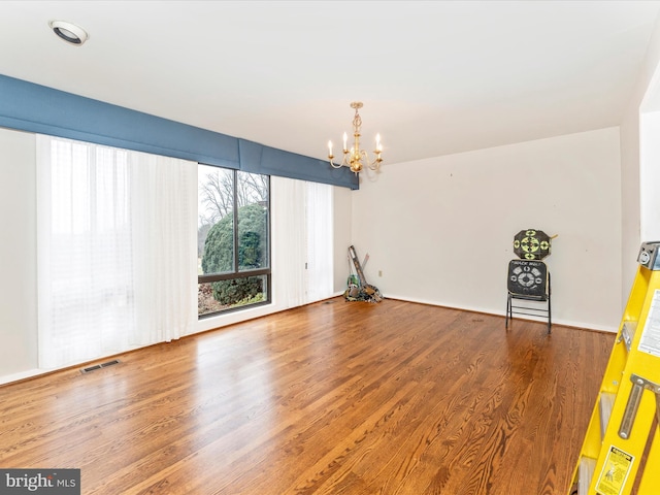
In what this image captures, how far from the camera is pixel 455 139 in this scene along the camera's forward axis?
4277 mm

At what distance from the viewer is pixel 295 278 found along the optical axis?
204 inches

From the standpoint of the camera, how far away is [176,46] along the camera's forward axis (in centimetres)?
212

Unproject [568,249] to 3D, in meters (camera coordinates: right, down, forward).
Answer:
(3.19, 0.02, 4.18)

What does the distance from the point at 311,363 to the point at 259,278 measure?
6.92ft

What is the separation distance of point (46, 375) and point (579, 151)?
20.9 feet

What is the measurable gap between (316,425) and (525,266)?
140 inches

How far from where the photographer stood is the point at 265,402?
2.38 metres

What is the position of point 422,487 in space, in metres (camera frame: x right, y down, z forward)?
(0.47, 1.23, 1.60)

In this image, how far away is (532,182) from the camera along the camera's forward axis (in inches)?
173

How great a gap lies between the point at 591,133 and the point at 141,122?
5.34 metres

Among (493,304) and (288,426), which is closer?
(288,426)

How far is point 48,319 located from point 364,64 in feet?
11.3

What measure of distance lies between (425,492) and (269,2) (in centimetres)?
270

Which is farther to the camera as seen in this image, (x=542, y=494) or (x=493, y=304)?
(x=493, y=304)

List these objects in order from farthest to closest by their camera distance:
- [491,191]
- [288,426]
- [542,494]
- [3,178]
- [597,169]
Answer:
1. [491,191]
2. [597,169]
3. [3,178]
4. [288,426]
5. [542,494]

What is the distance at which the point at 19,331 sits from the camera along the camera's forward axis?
2.71 metres

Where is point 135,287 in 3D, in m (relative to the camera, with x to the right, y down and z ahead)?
(-2.08, 0.42, 3.34)

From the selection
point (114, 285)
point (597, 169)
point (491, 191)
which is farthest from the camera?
point (491, 191)

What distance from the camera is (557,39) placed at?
2.06 m

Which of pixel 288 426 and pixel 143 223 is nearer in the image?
pixel 288 426

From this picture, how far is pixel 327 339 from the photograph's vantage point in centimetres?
376

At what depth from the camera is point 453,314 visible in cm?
485
